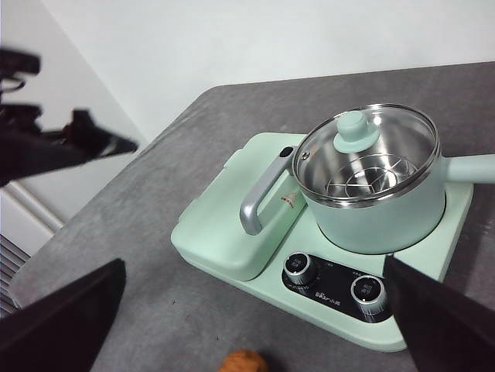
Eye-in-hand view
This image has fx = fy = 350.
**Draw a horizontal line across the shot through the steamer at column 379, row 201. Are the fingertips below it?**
Yes.

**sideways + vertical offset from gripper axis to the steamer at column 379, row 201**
Right by 121 mm, then down by 66 mm.

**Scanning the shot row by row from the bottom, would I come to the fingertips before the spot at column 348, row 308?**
No.

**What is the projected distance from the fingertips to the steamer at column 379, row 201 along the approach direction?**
About 205 mm.

